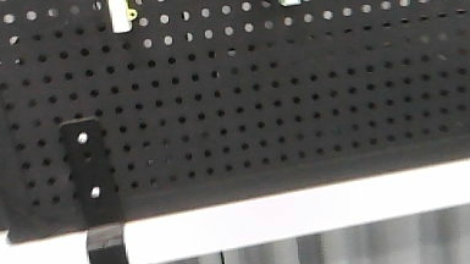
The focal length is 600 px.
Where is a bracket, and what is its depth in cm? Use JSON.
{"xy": [82, 133], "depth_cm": 47.4}
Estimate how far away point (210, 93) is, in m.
0.479
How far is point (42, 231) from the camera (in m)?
0.496
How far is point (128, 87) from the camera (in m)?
0.469
